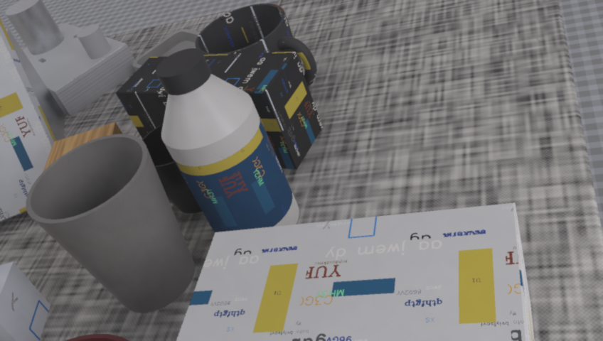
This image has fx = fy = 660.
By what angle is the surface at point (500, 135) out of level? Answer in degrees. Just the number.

0

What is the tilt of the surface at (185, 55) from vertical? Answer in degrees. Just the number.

90

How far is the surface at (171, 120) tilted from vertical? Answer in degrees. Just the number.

33

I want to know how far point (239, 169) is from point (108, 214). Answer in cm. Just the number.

8.2

